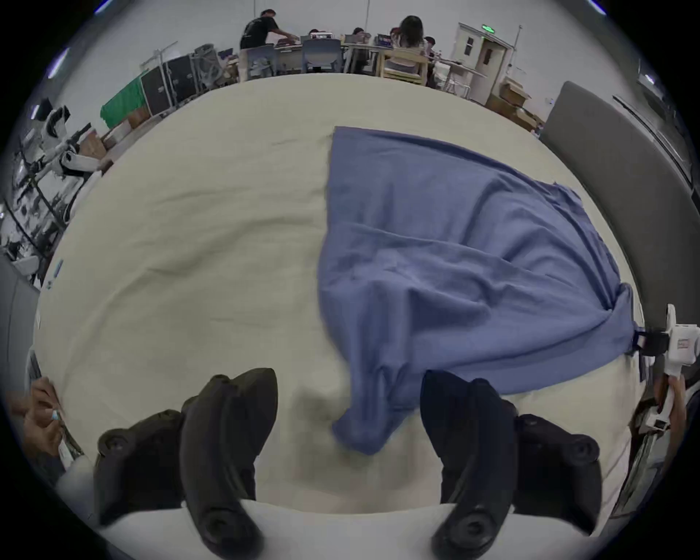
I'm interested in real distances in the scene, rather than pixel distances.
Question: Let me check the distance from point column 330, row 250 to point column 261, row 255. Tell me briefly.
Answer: Roughly 2.4 inches in a straight line.

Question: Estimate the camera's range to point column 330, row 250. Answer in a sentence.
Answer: I'd say 7.0 inches.

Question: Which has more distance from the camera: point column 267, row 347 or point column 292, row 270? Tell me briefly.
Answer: Point column 292, row 270.

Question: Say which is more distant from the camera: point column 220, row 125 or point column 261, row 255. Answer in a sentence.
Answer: Point column 220, row 125 is further away.

